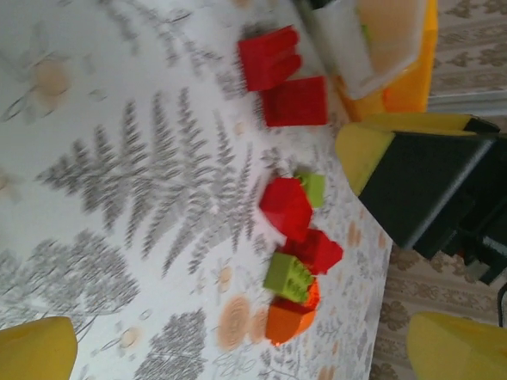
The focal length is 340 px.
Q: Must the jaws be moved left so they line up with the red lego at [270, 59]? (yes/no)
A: no
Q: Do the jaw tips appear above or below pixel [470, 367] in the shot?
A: above
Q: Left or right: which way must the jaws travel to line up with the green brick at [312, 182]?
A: right
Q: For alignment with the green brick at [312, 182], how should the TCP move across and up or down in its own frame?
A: 7 cm to the right, then 4 cm down
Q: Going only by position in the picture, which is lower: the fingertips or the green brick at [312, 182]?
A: the fingertips
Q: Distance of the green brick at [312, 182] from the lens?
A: about 30 cm
